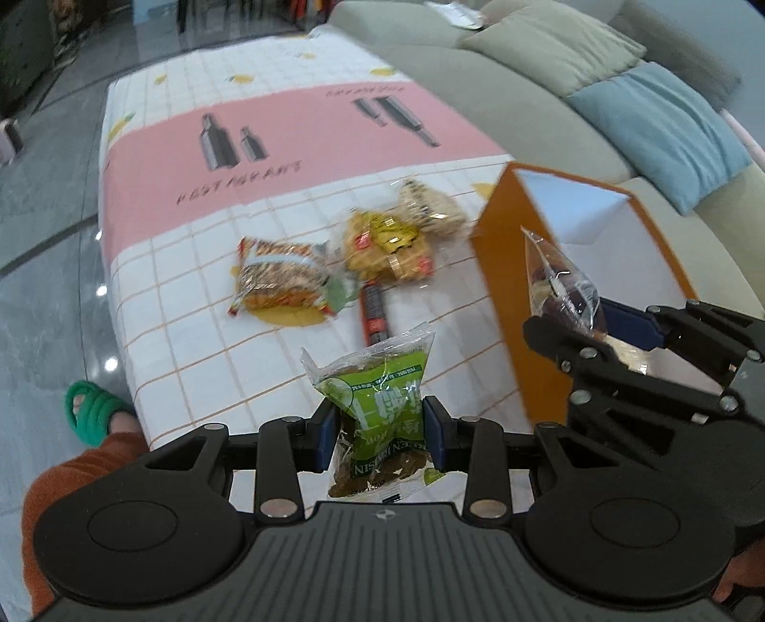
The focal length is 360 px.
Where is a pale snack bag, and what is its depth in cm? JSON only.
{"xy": [431, 210], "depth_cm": 35.4}
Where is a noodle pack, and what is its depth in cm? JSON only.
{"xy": [280, 279], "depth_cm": 28.4}
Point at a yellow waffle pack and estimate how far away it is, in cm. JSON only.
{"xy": [384, 249], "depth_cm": 33.1}
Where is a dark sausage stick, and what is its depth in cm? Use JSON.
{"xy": [373, 314], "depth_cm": 30.6}
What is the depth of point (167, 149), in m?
0.41
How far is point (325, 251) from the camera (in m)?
0.32
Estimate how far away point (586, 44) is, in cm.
69.6
